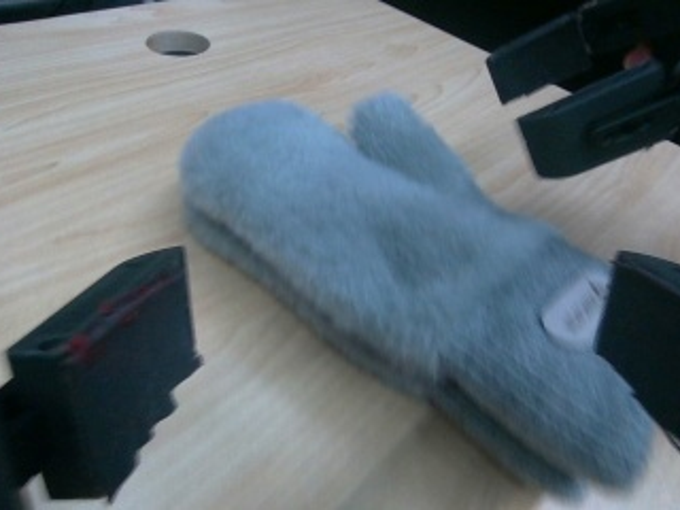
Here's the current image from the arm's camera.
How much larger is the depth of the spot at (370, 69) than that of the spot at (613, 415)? 10.2 inches
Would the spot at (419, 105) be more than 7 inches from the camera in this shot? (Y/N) Y
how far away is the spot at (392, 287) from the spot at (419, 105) 9.2 inches
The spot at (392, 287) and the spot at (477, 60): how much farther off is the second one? 10.5 inches
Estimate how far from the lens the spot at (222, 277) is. 8.5 inches
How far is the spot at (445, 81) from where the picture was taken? 15.4 inches
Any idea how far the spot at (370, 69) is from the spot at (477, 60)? 4.5 inches
